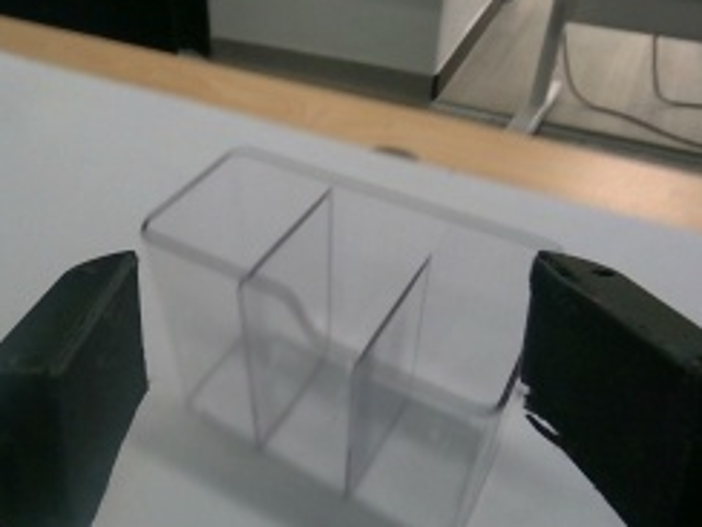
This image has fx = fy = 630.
- Of the two, the surface at (323, 231) and the surface at (41, 125), which one is farther back?
- Comparing the surface at (41, 125) and the surface at (323, 231), the more distant object is the surface at (41, 125).
- quick check: the surface at (677, 53) or the surface at (243, 171) closer to cam?
- Between the surface at (677, 53) and the surface at (243, 171), the one closer to the camera is the surface at (243, 171).
- What depth would a depth sensor at the camera report for the surface at (666, 136)?
- In camera coordinates, the surface at (666, 136) has a depth of 69.7 inches.
- Is the surface at (386, 50) at less than 160 inches from the camera? True or false?
- true
